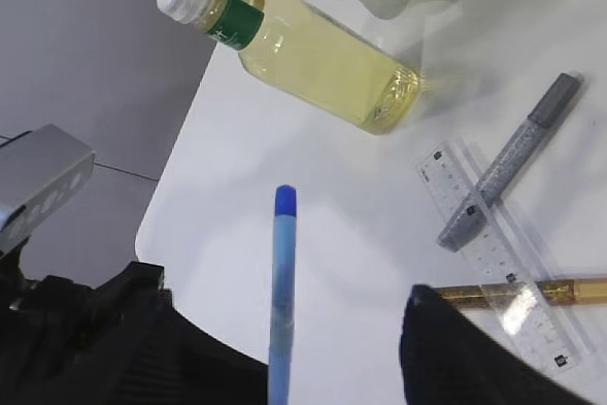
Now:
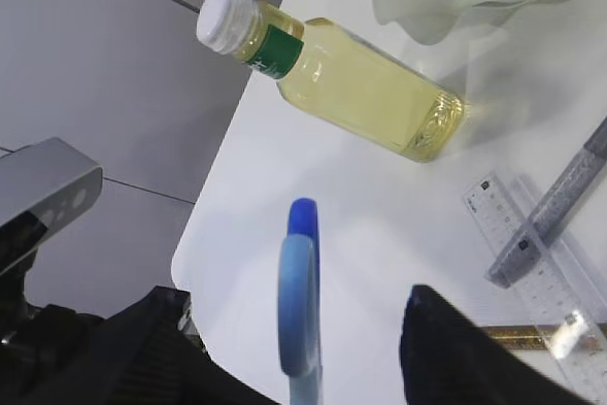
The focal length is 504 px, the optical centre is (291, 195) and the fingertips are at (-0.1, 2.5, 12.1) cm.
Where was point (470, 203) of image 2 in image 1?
[423, 173]
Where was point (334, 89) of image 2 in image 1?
[295, 61]
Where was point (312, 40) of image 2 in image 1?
[273, 11]
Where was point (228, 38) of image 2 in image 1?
[188, 8]
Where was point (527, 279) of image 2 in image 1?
[473, 242]
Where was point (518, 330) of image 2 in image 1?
[464, 290]
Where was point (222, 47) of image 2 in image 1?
[182, 17]
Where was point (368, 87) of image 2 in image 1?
[328, 59]
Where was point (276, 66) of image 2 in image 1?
[237, 37]
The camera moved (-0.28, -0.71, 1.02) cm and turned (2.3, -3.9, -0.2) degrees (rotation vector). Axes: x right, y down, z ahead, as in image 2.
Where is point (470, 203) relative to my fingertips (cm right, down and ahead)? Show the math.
Same point in image 1: (423, 173)
Lens distortion: small, but the parallax is too slight for a reliable depth
Estimated depth ≈ 35.0 cm
Right of the camera = (x − centre x) × depth / focal length = (470 − 291) × 35.0 / 504 = 12.4 cm
Down from the camera = (y − centre y) × depth / focal length = (203 − 195) × 35.0 / 504 = 0.6 cm
From the fingertips = (right, down, depth) − fingertips = (12.4, 0.6, 35.0) − (-0.1, 2.5, 12.1) = (12.5, -1.9, 22.9) cm
Would closing now pinch that exact spot? no
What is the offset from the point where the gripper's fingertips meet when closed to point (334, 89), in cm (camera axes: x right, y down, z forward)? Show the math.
Same point in image 1: (295, 61)
Lens distortion: small
With the camera's turn undone = (295, 61) rotated by (-2.3, 3.9, 0.2) degrees = (330, 82)
Disparity in y = 82 − 89 = -7 px, too small to triangulate
Estimated depth ≈ 34.5 cm
Right of the camera = (x − centre x) × depth / focal length = (334 − 291) × 34.5 / 504 = 2.9 cm
Down from the camera = (y − centre y) × depth / focal length = (89 − 195) × 34.5 / 504 = -7.3 cm
From the fingertips = (right, down, depth) − fingertips = (2.9, -7.3, 34.5) − (-0.1, 2.5, 12.1) = (3.0, -9.8, 22.4) cm
Would closing now pinch that exact spot? no
